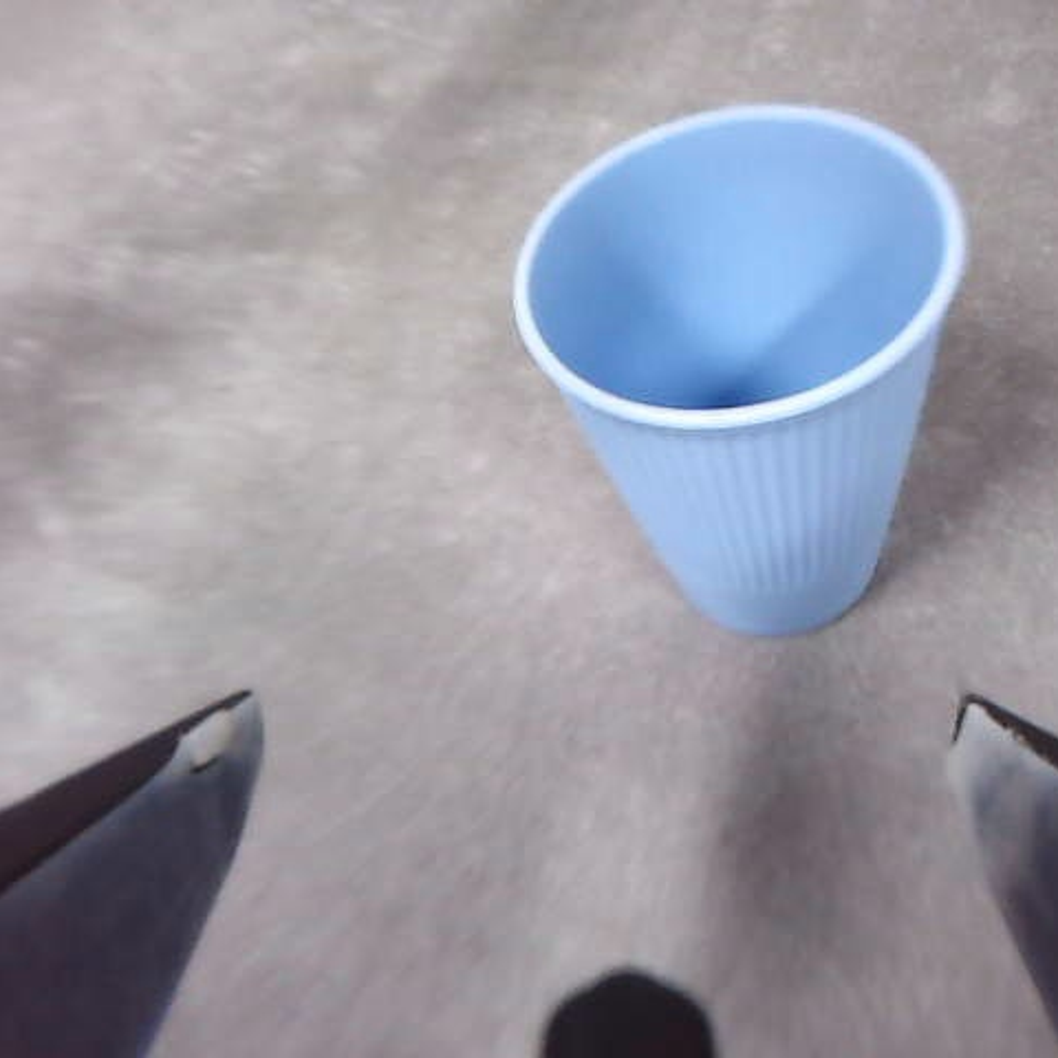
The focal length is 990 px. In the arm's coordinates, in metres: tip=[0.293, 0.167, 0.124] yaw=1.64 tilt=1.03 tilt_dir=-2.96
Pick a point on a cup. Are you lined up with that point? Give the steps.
Cup: at (739, 281)
Where the gripper would land if lowered vertically: (694, 940)
Gap right in the image: about 0.024 m
Gap up in the image: about 0.126 m
Image right, in the arm's axes = (cos(yaw), sin(yaw)) = (cos(1.64), sin(1.64)) = (-0.069, 0.998)
Image up, in the arm's axes = (-sin(yaw), cos(yaw)) = (-0.998, -0.069)
Move = gap right * image right + gap up * image up = 0.024 * (-0.069, 0.998) + 0.126 * (-0.998, -0.069) = (-0.127, 0.015) m
Target = tip + move = (0.293, 0.167) + (-0.127, 0.015) = (0.166, 0.182) m
Distance to move = sqrt((-0.127)^2 + 0.015^2) = 0.128 m
Lined up (within 0.02 m)? 0.128 >= 0.02, so no
